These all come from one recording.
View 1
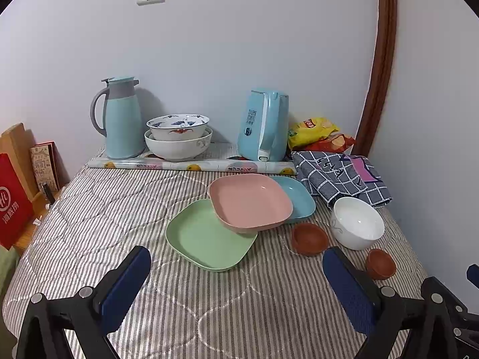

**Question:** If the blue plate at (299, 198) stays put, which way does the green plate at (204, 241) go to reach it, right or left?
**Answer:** right

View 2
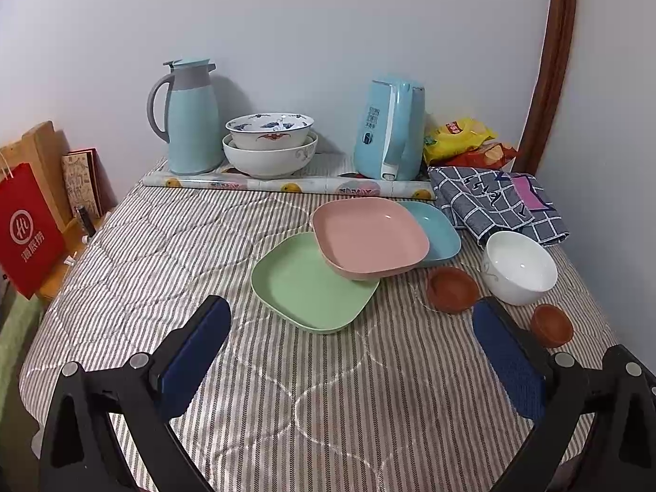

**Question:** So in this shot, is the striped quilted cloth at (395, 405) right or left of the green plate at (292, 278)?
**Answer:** right

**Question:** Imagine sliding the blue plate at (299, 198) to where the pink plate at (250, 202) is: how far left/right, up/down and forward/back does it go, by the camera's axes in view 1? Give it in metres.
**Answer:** left: 0.117, down: 0.004, back: 0.059

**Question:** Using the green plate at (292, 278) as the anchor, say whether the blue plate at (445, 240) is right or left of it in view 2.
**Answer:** right

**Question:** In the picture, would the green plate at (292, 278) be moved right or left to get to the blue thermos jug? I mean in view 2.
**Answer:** right

